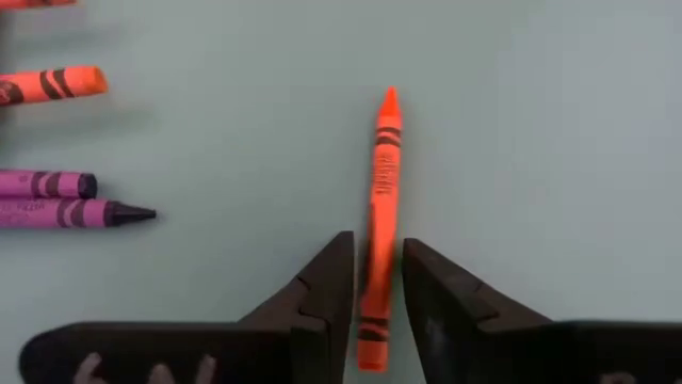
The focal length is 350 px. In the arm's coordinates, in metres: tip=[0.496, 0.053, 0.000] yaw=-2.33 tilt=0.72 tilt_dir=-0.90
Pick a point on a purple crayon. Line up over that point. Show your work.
Purple crayon: at (41, 212)
Where the gripper would land: (377, 253)
Offset right in the picture ≈ -0.093 m
Offset up in the picture ≈ 0.006 m
Picture right, in the arm's axes = (cos(yaw), sin(yaw)) = (cos(-2.33), sin(-2.33)) = (-0.688, -0.725)
Picture up, in the arm's axes = (-sin(yaw), cos(yaw)) = (0.725, -0.688)
Move = offset right * picture right + offset up * picture up = -0.093 * (-0.688, -0.725) + 0.006 * (0.725, -0.688) = (0.068, 0.063) m
Goal = tip + move = (0.496, 0.053) + (0.068, 0.063) = (0.564, 0.116) m
Distance to move = sqrt(0.068^2 + 0.063^2) = 0.093 m
Lined up before moving (within 0.02 m)? 0.093 >= 0.02, so no
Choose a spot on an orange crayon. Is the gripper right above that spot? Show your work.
Orange crayon: at (75, 81)
Where the gripper would land: (377, 253)
Offset right in the picture ≈ -0.088 m
Offset up in the picture ≈ 0.041 m
Picture right, in the arm's axes = (cos(yaw), sin(yaw)) = (cos(-2.33), sin(-2.33)) = (-0.688, -0.725)
Picture up, in the arm's axes = (-sin(yaw), cos(yaw)) = (0.725, -0.688)
Move = offset right * picture right + offset up * picture up = -0.088 * (-0.688, -0.725) + 0.041 * (0.725, -0.688) = (0.090, 0.036) m
Goal = tip + move = (0.496, 0.053) + (0.090, 0.036) = (0.586, 0.089) m
Distance to move = sqrt(0.090^2 + 0.036^2) = 0.097 m
Lined up (within 0.02 m)? 0.097 >= 0.02, so no
